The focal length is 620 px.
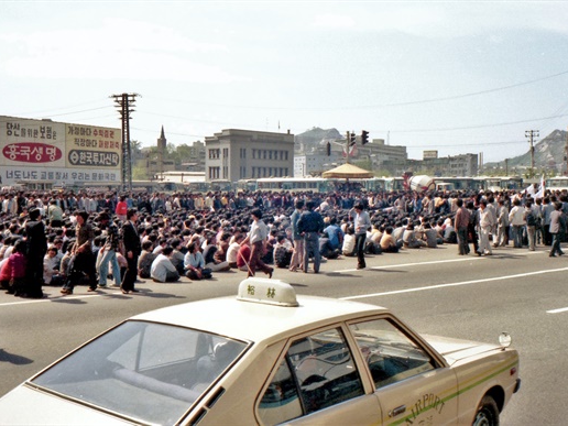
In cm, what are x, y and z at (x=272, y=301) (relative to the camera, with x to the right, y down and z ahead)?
(-7, 56, 394)

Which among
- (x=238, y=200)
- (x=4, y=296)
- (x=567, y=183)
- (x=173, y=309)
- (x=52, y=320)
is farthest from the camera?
(x=567, y=183)

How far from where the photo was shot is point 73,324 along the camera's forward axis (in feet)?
32.6

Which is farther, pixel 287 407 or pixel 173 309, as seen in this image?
pixel 173 309

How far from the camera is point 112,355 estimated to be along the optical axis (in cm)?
358

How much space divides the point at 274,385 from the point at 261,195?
45.9m

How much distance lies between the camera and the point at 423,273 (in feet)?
51.7

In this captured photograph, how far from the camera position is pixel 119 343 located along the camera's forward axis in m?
3.66

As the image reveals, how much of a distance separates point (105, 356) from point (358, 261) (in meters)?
13.6

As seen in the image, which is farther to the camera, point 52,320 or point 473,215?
point 473,215

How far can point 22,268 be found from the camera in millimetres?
12355

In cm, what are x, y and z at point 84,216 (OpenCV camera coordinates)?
(-403, 7, 1250)

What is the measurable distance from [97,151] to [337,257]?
4818cm

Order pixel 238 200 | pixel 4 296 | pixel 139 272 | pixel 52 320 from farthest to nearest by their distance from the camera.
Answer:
pixel 238 200, pixel 139 272, pixel 4 296, pixel 52 320

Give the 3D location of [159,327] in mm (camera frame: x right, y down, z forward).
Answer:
(-737, 675, 3648)

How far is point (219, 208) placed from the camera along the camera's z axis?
1571 inches

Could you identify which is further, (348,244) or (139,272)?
(348,244)

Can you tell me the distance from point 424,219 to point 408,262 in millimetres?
5473

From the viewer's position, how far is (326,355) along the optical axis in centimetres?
369

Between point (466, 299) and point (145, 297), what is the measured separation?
6.33 meters

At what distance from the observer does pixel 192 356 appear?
3489 mm

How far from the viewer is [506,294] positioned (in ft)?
41.6

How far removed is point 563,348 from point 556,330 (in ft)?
3.77
